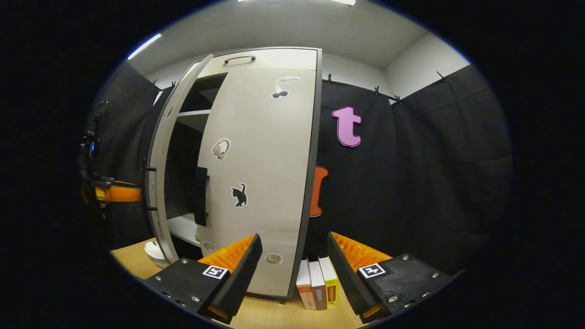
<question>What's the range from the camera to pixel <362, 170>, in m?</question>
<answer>Approx. 0.658 m.</answer>
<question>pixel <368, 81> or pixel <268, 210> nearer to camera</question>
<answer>Pixel <268, 210>.</answer>
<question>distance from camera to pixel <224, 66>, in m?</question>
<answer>Approx. 0.329 m.</answer>
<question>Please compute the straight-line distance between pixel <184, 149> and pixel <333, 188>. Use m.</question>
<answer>Approx. 0.690 m.</answer>
